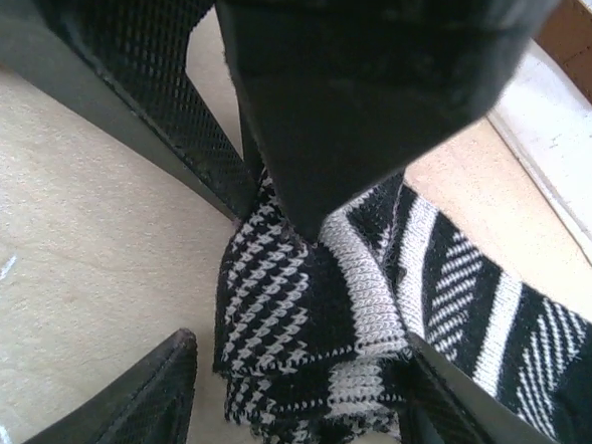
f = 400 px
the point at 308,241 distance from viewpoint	9.0 cm
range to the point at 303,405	8.1 cm
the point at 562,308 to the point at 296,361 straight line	13.1 cm
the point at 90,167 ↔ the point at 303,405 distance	8.4 cm
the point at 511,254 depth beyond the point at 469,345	3.9 cm
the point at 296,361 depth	8.3 cm
